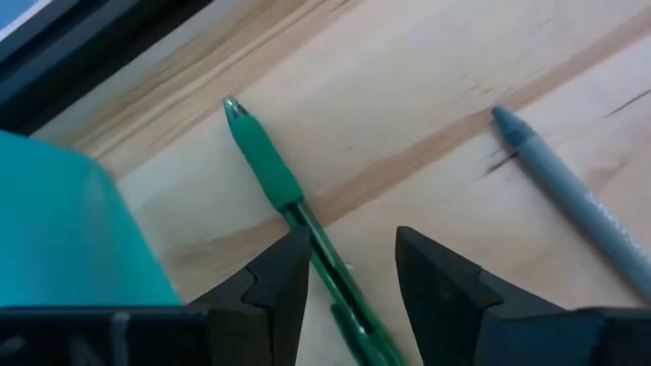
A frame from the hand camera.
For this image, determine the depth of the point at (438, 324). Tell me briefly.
Close to 0.074 m.
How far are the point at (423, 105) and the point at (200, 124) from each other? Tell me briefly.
Just about 0.083 m.
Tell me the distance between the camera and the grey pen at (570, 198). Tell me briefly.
0.107 m from the camera.
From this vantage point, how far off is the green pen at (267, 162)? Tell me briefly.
0.116 m.
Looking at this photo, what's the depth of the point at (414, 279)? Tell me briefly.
Around 0.087 m.
